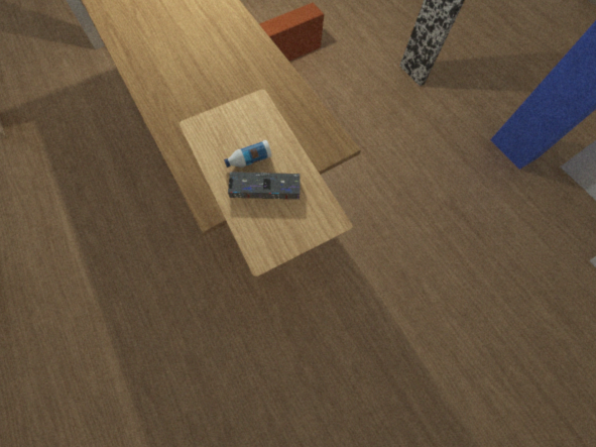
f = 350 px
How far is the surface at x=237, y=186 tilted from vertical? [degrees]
around 90°
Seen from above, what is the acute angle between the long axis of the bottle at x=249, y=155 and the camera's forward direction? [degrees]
around 62°
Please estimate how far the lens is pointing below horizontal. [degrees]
around 68°
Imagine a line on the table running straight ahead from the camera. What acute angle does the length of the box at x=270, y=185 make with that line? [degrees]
around 86°
